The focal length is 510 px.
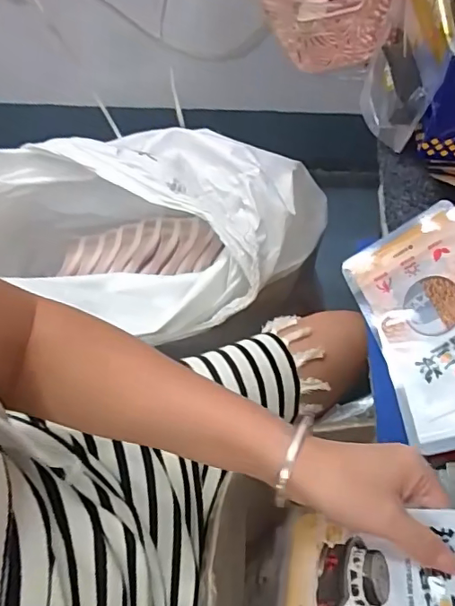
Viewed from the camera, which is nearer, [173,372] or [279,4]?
[173,372]

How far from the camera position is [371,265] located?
435 millimetres

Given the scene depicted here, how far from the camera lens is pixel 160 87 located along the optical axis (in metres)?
1.171

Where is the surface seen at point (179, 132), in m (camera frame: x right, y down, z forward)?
(-0.057, -0.231, 0.739)

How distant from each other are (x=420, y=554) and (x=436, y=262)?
0.230 meters

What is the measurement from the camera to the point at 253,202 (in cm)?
71.6

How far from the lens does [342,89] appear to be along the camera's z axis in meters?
1.146

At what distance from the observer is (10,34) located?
1.134 meters

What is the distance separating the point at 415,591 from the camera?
11.34 inches

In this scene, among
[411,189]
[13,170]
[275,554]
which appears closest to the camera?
[411,189]

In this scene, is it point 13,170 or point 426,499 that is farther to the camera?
point 13,170

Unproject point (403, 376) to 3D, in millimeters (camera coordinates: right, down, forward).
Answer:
(144, 60, 390)

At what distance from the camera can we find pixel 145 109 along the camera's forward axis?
1204 millimetres

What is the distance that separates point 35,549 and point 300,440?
0.555 ft

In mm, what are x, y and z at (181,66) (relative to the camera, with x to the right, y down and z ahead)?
(-83, -507, 1174)

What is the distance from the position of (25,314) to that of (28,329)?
0.39 inches

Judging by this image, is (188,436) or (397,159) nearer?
(188,436)

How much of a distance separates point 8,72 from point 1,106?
0.120 metres

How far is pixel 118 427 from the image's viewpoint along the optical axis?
14.00 inches

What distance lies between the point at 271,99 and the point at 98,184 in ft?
1.904

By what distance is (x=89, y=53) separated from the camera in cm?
114.4

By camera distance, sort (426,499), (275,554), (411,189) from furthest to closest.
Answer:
1. (275,554)
2. (411,189)
3. (426,499)

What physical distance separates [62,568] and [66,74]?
3.507 feet
